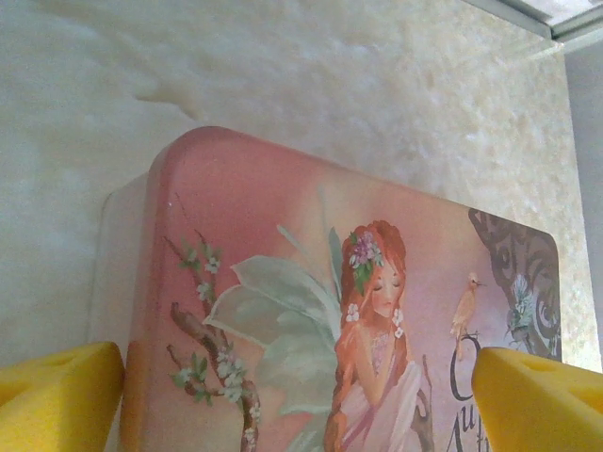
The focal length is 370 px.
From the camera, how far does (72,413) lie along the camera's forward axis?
0.243ft

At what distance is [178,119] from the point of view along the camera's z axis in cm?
17.3

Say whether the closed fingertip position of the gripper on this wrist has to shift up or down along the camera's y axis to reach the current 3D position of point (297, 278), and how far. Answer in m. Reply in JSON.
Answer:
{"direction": "up", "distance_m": 0.021}

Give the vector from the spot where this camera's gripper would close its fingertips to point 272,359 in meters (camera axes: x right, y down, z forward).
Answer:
(-0.007, -0.001, 0.002)

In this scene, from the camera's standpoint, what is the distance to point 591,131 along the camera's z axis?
1.874 feet

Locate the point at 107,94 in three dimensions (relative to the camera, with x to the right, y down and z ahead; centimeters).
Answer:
(-7.9, -5.7, 15.4)

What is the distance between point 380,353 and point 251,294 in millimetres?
53

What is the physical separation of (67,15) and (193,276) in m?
0.13

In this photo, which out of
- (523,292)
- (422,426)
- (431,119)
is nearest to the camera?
(422,426)

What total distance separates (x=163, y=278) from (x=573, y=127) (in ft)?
2.35

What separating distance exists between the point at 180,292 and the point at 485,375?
7.5 centimetres

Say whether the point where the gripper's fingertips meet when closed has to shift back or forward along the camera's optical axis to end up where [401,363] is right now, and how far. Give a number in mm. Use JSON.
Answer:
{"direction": "forward", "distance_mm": 34}

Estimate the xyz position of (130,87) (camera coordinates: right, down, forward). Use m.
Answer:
(-0.072, -0.062, 0.160)

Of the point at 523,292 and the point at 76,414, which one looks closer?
the point at 76,414

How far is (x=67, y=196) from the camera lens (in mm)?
143

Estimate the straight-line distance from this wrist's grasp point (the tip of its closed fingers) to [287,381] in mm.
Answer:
8

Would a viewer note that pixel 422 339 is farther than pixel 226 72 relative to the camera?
No

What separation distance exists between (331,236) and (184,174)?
4.7cm

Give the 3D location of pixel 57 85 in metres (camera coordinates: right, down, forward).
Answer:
(-0.093, -0.056, 0.144)

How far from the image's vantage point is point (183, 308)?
8.4 cm

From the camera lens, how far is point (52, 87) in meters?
0.14

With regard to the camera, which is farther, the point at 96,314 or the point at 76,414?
the point at 96,314

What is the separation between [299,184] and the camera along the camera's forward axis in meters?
0.11

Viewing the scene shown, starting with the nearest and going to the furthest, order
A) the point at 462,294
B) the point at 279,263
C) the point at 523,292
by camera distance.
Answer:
1. the point at 279,263
2. the point at 462,294
3. the point at 523,292

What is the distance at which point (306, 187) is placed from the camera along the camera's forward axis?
0.357 feet

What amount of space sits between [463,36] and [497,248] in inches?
10.43

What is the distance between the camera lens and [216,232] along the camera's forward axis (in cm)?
9.0
